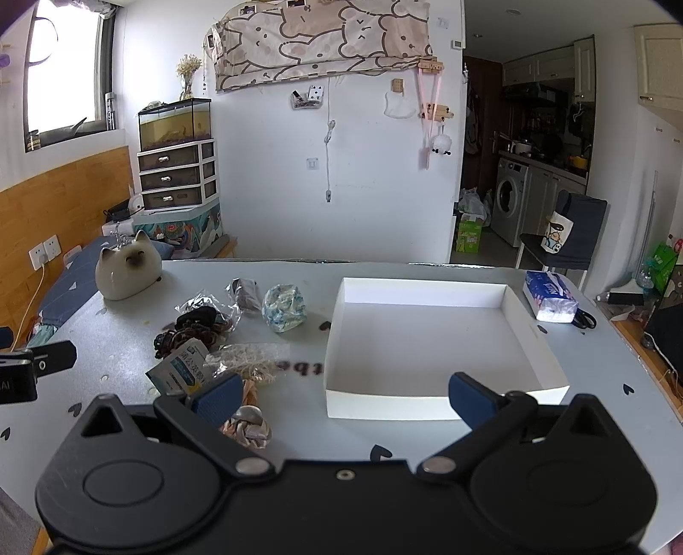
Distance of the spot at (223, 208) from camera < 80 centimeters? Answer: no
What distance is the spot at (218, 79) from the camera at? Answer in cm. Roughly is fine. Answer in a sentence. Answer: In camera coordinates, the spot at (218, 79) has a depth of 111 centimeters.
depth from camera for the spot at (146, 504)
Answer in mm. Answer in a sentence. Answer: From the viewpoint of this photo, the spot at (146, 504) is 38 millimeters away.
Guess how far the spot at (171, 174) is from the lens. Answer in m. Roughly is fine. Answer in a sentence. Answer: In camera coordinates, the spot at (171, 174) has a depth of 1.18 meters.
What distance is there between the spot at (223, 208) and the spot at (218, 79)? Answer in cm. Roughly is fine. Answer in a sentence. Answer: The Euclidean distance from the spot at (223, 208) to the spot at (218, 79) measures 66 centimeters.
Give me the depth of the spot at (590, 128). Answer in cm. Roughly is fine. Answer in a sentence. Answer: The z-distance from the camera to the spot at (590, 128) is 155 centimeters.
